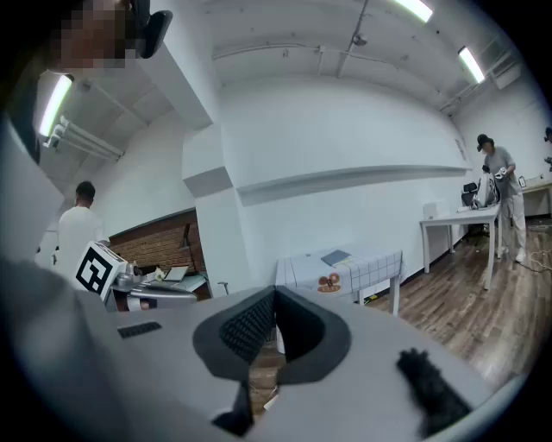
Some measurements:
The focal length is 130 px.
Of the two, the spot at [296, 208] and the notebook at [337, 256], the farther is the spot at [296, 208].
Seen from the camera, the spot at [231, 175] lies at a depth of 105.5 cm.
The distance from the camera to the spot at [162, 202] comes out to 113.3 cm.
From the lens, the spot at [316, 167] is about 110.1 cm away.
Measured from the camera, the spot at [268, 170] is 110.3 cm away.
The camera depth at the spot at [374, 263] is 61.7 cm.
